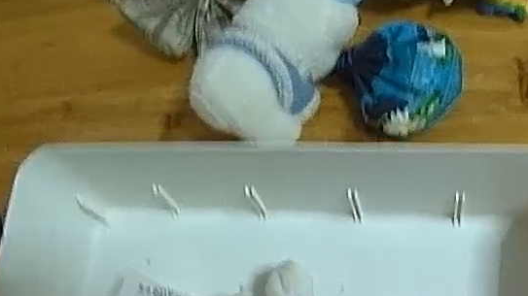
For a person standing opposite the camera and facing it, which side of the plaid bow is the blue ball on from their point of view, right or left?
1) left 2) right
1
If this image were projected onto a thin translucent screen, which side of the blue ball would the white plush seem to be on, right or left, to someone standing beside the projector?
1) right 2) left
2
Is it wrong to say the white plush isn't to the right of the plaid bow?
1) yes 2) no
1
